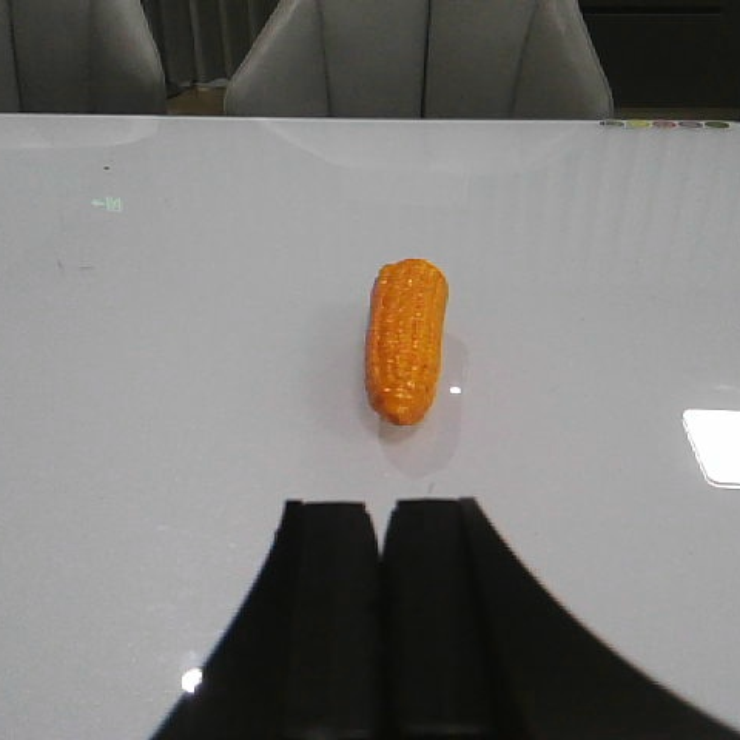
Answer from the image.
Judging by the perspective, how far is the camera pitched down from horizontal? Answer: 34 deg
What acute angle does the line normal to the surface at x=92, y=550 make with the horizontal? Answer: 90 deg
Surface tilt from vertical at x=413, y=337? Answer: 78 deg
